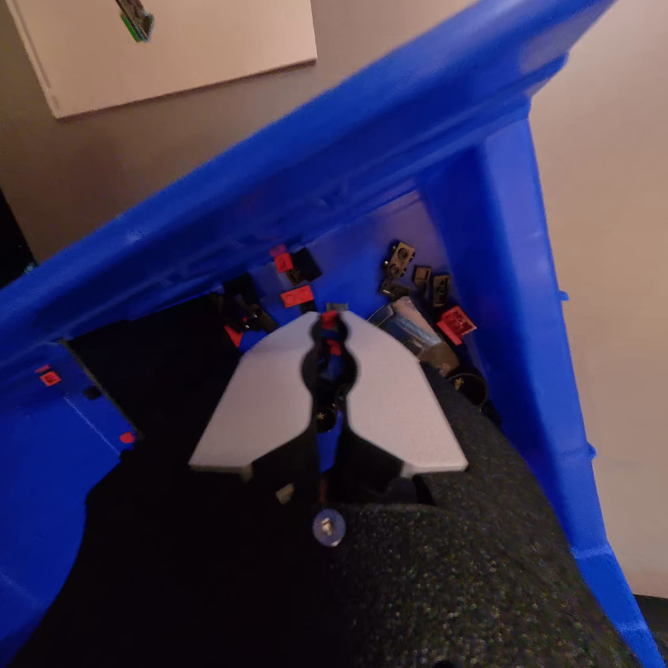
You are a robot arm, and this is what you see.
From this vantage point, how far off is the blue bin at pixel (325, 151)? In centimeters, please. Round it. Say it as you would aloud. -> Four centimetres
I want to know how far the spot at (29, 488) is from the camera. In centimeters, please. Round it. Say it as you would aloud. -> Sixteen centimetres
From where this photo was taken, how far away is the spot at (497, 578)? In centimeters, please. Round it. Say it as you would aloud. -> Four centimetres
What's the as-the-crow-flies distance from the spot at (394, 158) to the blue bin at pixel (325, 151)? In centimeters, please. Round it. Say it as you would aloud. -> Three centimetres
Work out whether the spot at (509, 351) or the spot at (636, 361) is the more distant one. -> The spot at (636, 361)
